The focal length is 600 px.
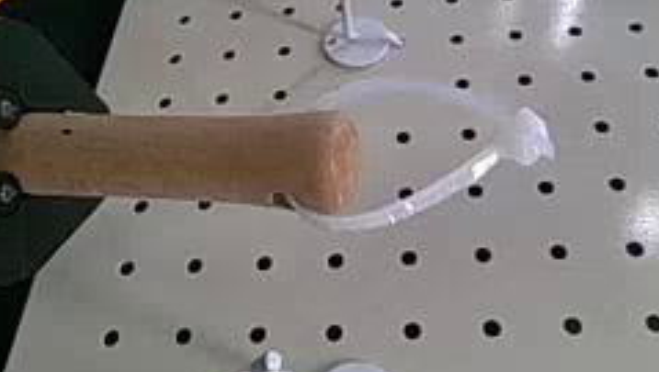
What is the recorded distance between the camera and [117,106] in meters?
0.299

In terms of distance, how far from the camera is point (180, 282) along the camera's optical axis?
0.244 meters

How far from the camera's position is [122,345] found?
23.4 centimetres

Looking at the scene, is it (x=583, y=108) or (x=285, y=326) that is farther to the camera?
(x=583, y=108)

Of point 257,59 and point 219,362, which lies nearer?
point 219,362

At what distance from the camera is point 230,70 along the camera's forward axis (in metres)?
0.301

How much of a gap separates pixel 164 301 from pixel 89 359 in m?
0.034

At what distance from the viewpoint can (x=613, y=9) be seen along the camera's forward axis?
28.7cm

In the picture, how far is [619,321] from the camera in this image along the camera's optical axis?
213 mm

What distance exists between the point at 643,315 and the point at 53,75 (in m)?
0.204

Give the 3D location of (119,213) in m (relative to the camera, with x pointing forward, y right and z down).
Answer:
(0.265, -0.091, 0.012)

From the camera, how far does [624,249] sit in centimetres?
22.5

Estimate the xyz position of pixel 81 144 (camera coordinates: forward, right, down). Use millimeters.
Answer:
(109, -45, -8)

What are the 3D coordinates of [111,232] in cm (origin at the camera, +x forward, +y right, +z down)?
(26.0, -9.3, 2.0)

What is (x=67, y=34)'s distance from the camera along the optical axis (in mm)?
356

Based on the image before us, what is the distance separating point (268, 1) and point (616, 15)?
180mm

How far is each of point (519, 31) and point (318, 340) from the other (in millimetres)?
178

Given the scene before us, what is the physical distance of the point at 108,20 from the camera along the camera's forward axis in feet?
1.170

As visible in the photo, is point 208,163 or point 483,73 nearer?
point 208,163

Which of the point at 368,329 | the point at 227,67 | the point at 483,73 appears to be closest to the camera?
the point at 368,329

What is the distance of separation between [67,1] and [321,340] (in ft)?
0.909

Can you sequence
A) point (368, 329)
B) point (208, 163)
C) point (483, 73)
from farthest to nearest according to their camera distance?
point (483, 73) → point (368, 329) → point (208, 163)

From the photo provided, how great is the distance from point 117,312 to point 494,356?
145 millimetres
